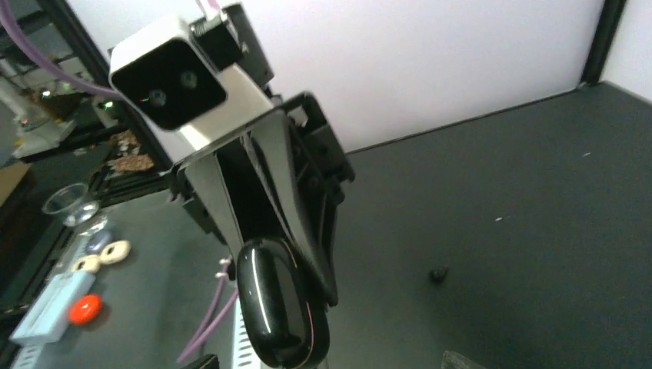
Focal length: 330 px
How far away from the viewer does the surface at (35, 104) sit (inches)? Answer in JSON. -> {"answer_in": 42.5}
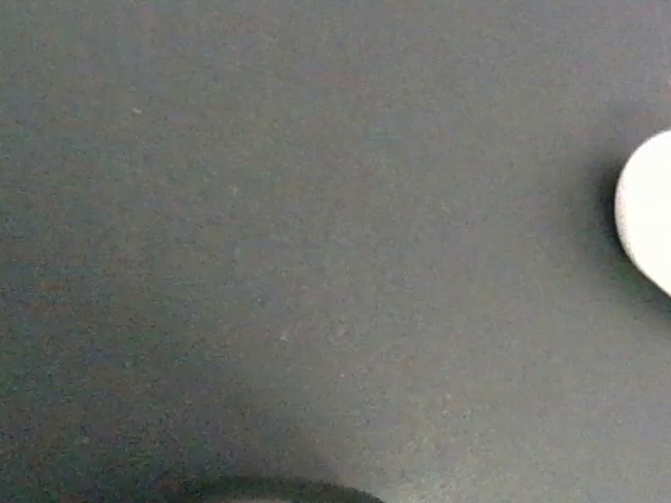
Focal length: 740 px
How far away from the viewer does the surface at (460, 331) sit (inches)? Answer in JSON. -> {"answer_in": 5.9}
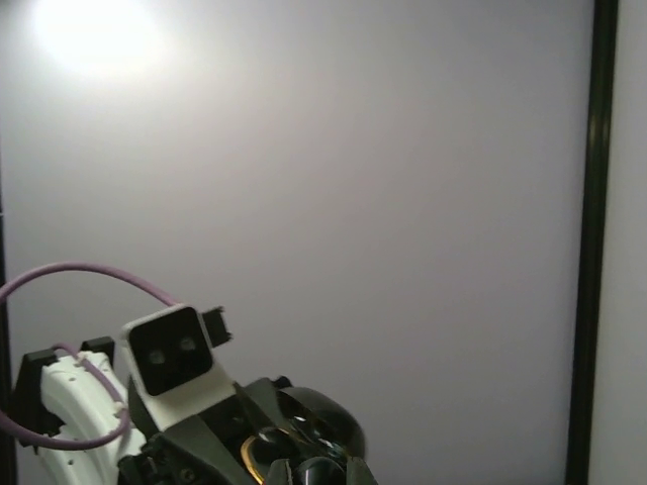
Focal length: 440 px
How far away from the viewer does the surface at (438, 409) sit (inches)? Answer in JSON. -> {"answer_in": 31.7}
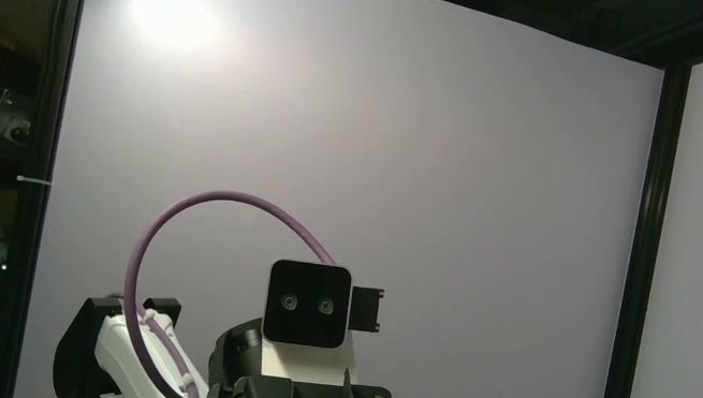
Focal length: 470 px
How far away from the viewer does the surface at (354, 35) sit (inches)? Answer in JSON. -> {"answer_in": 29.3}
